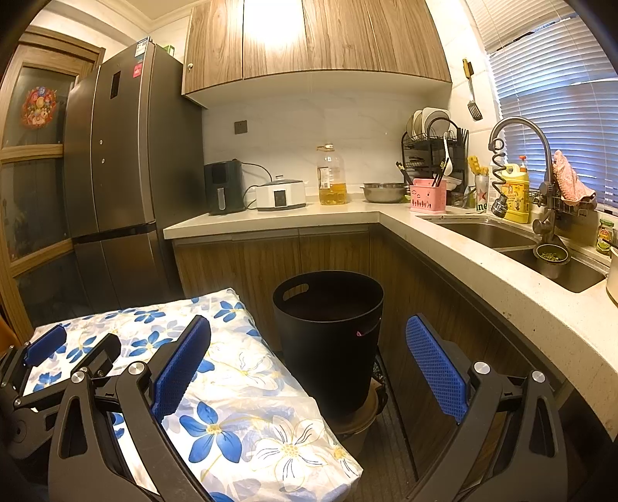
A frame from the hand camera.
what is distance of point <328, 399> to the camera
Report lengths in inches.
17.3 inches

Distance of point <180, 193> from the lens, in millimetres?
1129 millimetres

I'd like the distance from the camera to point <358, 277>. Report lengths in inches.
21.2 inches

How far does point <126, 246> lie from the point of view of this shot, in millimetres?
875 millimetres

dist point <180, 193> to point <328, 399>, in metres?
1.186 metres

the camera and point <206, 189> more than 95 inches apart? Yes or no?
No

